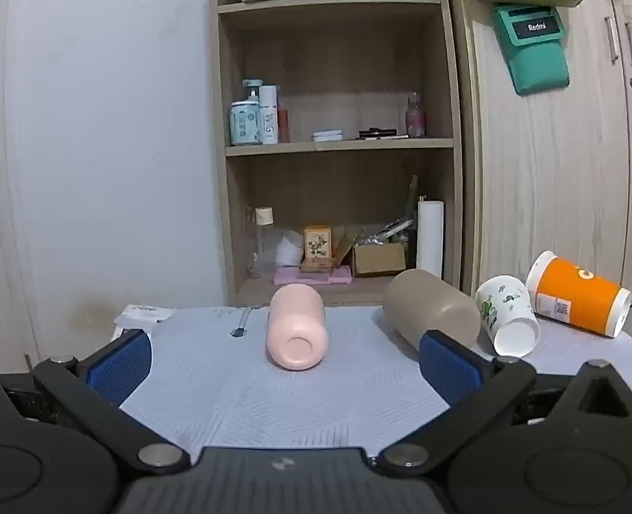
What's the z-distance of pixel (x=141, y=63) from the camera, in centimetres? 108.6 centimetres
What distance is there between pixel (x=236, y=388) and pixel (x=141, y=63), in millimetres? 1093 millimetres
